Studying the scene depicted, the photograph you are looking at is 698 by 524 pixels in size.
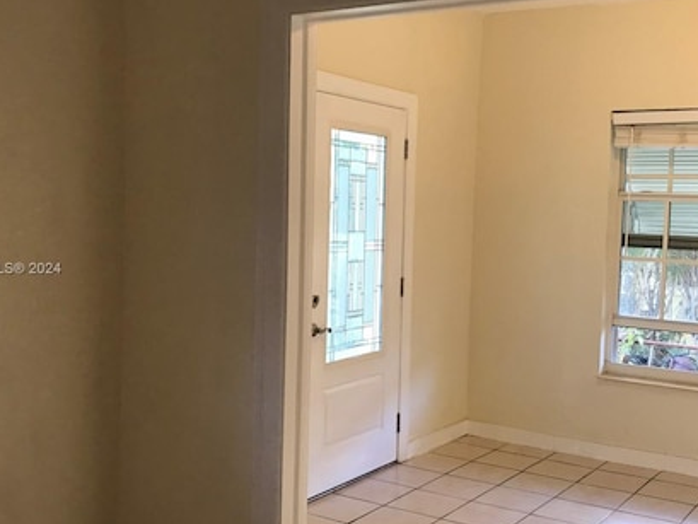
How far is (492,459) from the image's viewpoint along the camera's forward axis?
203 inches

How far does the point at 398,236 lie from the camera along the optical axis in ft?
16.1

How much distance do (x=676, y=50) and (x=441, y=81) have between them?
1.31 m

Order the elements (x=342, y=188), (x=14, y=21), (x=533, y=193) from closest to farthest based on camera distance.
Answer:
(x=14, y=21) < (x=342, y=188) < (x=533, y=193)

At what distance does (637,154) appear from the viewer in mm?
5131

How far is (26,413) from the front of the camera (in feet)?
10.2

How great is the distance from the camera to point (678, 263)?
5034 mm

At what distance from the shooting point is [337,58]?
433cm

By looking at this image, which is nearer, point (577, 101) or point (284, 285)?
point (284, 285)

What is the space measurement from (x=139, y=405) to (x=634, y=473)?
9.54 ft

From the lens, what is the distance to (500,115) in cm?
545

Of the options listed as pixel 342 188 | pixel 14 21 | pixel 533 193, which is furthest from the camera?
pixel 533 193

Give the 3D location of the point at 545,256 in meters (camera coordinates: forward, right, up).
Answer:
(5.32, 1.17, 0.03)

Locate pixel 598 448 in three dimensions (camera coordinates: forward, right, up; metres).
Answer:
(5.20, 1.46, -1.09)

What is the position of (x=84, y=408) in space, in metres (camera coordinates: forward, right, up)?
(3.32, -0.96, -0.54)

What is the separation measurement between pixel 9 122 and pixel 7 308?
613 millimetres

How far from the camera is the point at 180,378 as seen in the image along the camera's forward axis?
10.7 ft

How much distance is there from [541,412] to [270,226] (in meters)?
2.96

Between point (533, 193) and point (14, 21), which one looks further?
point (533, 193)

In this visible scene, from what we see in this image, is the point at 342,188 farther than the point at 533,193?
No

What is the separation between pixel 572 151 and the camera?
5.20 metres

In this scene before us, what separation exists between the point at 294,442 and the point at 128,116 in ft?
4.40

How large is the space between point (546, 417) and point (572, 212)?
124 cm
